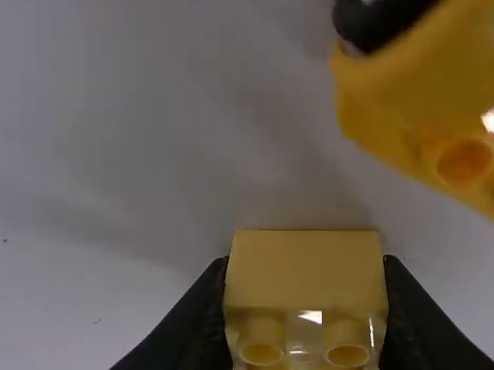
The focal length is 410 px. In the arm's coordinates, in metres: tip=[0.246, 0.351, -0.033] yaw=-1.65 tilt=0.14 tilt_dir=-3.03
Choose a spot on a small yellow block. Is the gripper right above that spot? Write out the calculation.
Small yellow block: at (303, 278)
Where the gripper would land: (307, 280)
Gap right in the image ≈ -0.001 m
Gap up in the image ≈ 0.013 m
Image right, in the arm's axes = (cos(yaw), sin(yaw)) = (cos(-1.65), sin(-1.65)) = (-0.079, -0.997)
Image up, in the arm's axes = (-sin(yaw), cos(yaw)) = (0.997, -0.079)
Move = gap right * image right + gap up * image up = -0.001 * (-0.079, -0.997) + 0.013 * (0.997, -0.079) = (0.013, 0.000) m
New position = tip + move = (0.246, 0.351) + (0.013, 0.000) = (0.259, 0.351) m
Distance to move = sqrt(0.013^2 + 0.000^2) = 0.013 m
Lined up (within 0.02 m)? 0.013 < 0.02, so yes
